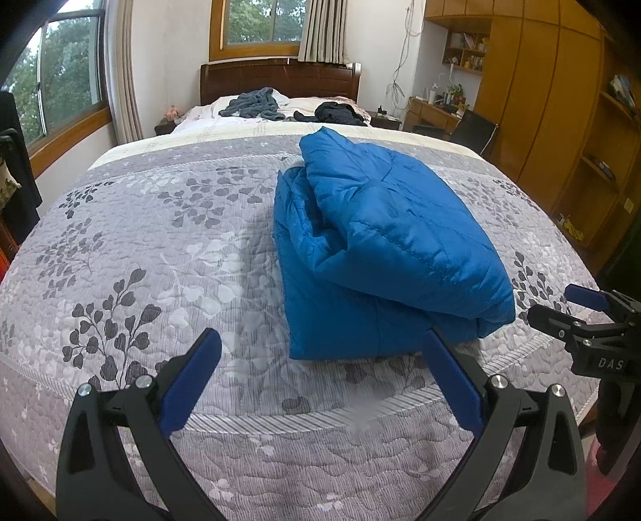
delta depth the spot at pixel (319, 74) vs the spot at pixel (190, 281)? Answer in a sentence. The spot at pixel (319, 74) sits 1.91 metres further back.
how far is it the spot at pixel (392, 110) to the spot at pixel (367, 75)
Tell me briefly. Around 0.58 metres.
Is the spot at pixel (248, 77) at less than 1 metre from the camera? no
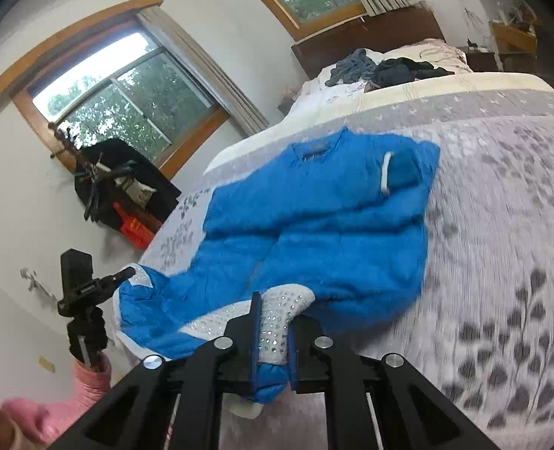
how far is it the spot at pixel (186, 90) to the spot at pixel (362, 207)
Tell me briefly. Around 2.47 metres.
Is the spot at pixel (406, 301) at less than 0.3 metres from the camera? yes
